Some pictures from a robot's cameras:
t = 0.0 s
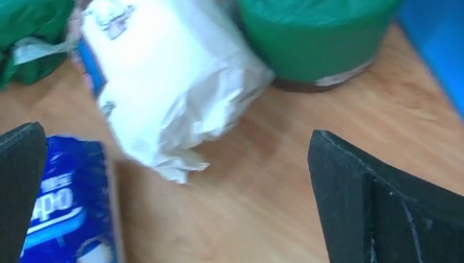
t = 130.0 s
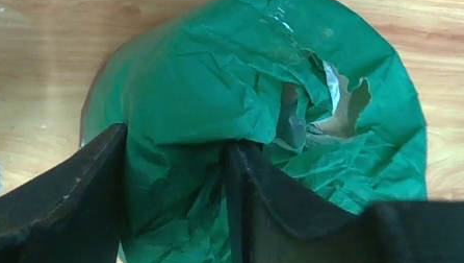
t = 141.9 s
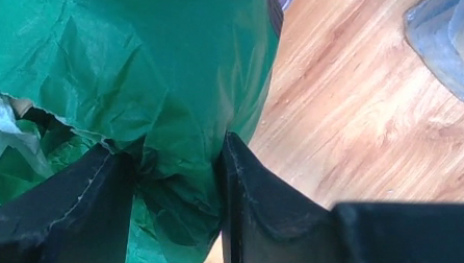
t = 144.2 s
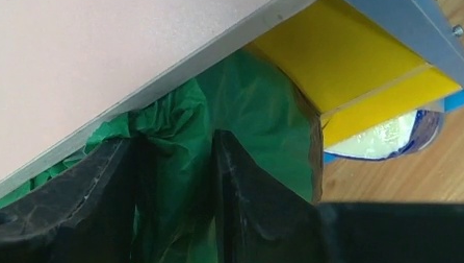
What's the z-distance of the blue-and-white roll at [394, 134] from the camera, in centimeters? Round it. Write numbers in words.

thirty-five centimetres

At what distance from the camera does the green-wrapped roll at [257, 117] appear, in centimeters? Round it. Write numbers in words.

seventeen centimetres

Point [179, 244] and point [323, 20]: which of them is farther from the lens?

point [323, 20]

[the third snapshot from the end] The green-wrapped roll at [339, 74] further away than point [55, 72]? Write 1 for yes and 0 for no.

0

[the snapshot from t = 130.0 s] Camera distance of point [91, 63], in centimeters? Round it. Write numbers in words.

twenty-three centimetres

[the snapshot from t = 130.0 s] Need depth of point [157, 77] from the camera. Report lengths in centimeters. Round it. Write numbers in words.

thirteen centimetres

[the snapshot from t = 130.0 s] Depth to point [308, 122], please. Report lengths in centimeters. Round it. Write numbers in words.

fifteen centimetres

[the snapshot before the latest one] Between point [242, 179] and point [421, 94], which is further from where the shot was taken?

point [421, 94]

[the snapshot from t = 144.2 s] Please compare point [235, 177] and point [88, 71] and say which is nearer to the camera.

point [235, 177]

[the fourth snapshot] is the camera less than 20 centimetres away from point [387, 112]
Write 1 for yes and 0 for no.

0

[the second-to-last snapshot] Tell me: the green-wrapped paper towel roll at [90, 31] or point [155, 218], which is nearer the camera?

the green-wrapped paper towel roll at [90, 31]

